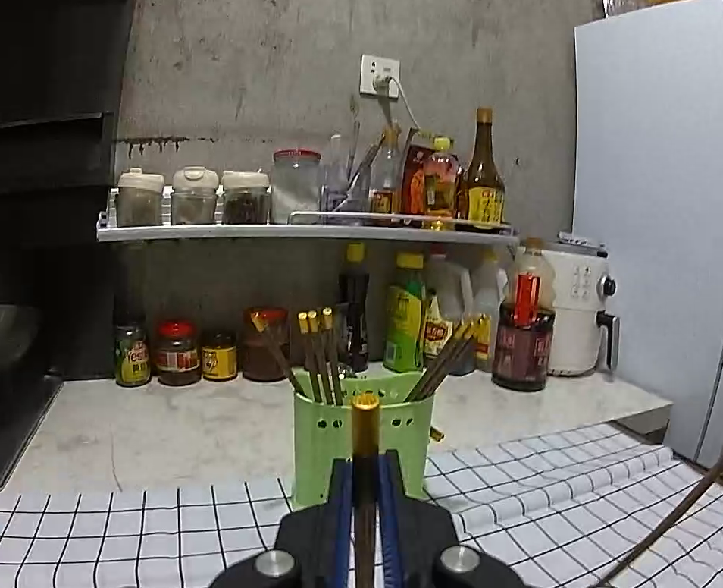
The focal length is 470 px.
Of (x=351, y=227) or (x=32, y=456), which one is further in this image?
(x=351, y=227)

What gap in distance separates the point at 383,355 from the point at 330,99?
547 millimetres

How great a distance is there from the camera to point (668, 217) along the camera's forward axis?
0.857 metres

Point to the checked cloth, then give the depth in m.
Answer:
(134,577), 0.303 m

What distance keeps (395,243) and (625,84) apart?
711 millimetres

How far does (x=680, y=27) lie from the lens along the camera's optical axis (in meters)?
0.747

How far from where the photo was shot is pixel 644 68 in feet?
2.847

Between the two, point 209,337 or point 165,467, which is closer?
point 165,467

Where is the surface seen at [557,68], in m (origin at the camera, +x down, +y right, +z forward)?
(-0.619, 0.514, 1.071)

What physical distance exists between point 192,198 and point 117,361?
0.324 meters

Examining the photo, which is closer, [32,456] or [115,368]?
[32,456]

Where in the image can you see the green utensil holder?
[320,433]

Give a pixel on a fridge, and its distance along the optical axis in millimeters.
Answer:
(687, 190), 805 millimeters

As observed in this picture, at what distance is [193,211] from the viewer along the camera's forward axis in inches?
29.14

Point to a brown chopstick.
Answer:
[365,577]

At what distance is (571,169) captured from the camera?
3.719ft

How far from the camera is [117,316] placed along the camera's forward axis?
0.791 metres

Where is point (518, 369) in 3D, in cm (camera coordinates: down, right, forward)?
(13.8, 30.1, 85.0)

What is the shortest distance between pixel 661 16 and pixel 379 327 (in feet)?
3.337

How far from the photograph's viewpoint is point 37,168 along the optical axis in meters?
0.667

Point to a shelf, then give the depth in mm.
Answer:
(301, 232), 773 mm

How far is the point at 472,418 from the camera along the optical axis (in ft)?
2.368
